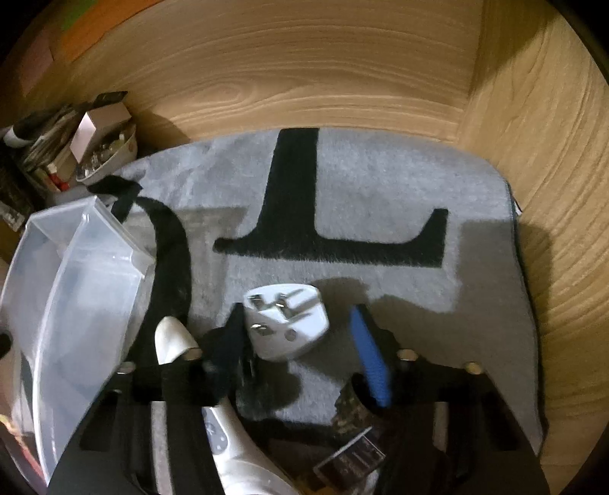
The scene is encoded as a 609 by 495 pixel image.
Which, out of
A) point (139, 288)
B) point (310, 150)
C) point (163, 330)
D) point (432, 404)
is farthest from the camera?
point (310, 150)

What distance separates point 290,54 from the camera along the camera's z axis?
0.177 m

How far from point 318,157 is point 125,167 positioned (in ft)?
0.770

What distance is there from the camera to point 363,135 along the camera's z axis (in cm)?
19.9

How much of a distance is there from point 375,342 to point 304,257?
0.082 metres

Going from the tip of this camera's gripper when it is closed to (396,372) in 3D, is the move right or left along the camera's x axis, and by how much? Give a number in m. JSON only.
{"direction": "right", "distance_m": 0.031}

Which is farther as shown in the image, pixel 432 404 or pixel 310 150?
pixel 310 150

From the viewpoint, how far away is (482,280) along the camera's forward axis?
130 millimetres

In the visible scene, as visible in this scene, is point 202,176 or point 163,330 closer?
point 163,330

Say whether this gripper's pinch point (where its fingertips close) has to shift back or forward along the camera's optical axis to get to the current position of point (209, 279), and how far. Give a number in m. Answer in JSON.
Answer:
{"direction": "forward", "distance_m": 0.022}

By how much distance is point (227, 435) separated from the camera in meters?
0.085

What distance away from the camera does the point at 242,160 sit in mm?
206

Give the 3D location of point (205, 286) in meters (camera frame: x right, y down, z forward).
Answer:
(-0.064, 0.022, 0.149)

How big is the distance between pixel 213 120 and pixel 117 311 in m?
0.242

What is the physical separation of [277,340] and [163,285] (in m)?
0.103

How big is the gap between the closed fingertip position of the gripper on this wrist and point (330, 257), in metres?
0.045

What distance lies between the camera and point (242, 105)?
0.232 m

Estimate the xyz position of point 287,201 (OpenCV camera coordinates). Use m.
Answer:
(-0.009, -0.040, 0.179)

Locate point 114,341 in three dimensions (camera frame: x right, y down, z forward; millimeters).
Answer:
(-141, 67, 128)

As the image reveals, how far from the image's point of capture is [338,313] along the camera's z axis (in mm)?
133

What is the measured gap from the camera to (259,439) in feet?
0.320

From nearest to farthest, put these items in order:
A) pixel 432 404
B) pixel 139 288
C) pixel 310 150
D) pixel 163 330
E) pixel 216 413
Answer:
pixel 432 404 < pixel 216 413 < pixel 163 330 < pixel 139 288 < pixel 310 150

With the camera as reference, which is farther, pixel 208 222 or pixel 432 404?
pixel 208 222

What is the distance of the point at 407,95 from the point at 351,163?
124 millimetres

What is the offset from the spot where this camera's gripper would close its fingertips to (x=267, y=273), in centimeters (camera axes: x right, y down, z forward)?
(-2.2, -2.3, 2.1)

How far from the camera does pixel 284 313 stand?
10.7 centimetres
